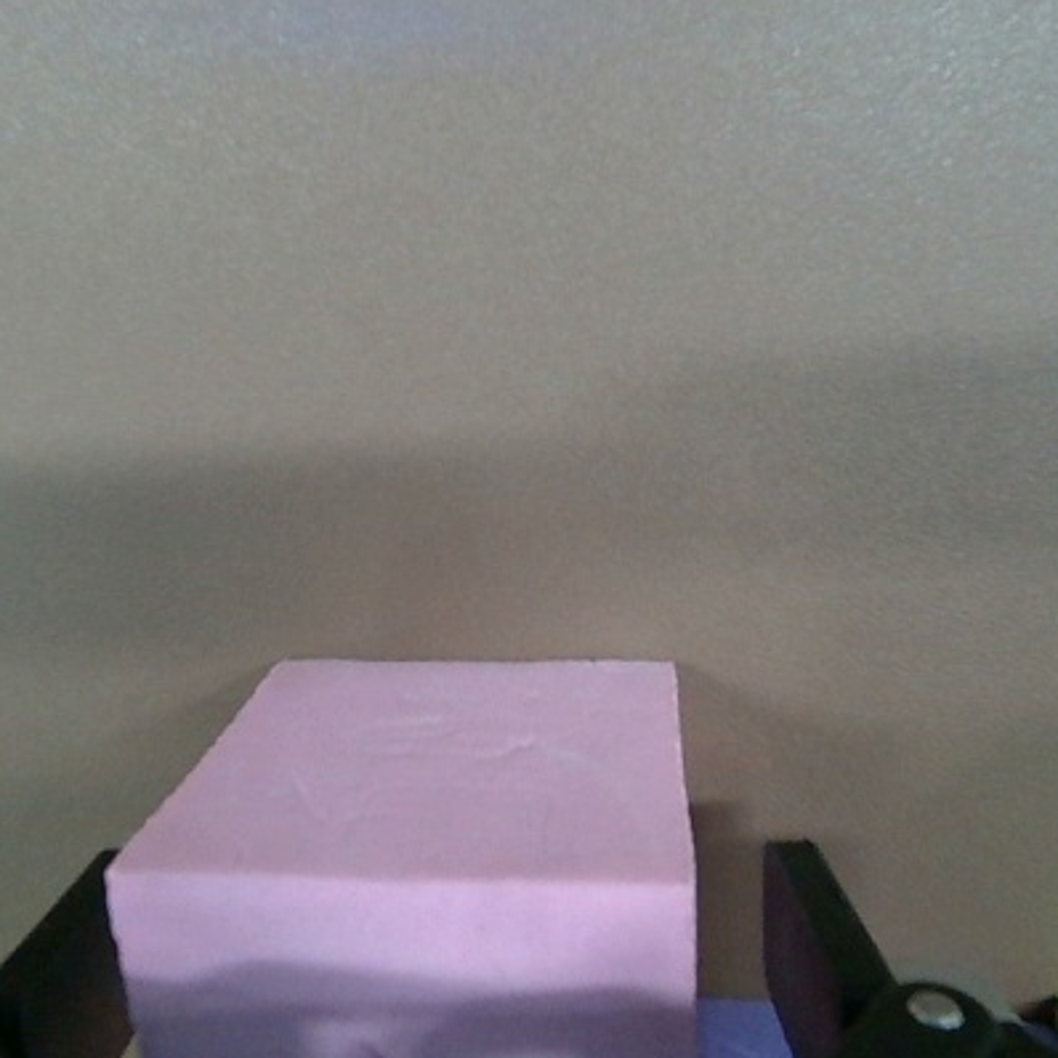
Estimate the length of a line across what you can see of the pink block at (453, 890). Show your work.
Physical size ≈ 6.3 cm
Endpoints: (110, 890), (692, 890)
Apparent size = 692 - 110 = 582 px
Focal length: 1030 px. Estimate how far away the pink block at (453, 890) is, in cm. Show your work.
Distance = focal length * physical size / apparent size = 1030 * 6.3 / 582 = 11.1 cm
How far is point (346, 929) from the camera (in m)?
0.112
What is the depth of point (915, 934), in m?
0.170
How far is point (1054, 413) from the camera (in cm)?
15.0
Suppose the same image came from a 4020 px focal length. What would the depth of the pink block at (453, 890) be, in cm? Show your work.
Distance = focal length * physical size / apparent size = 4020 * 6.3 / 582 = 43.5 cm
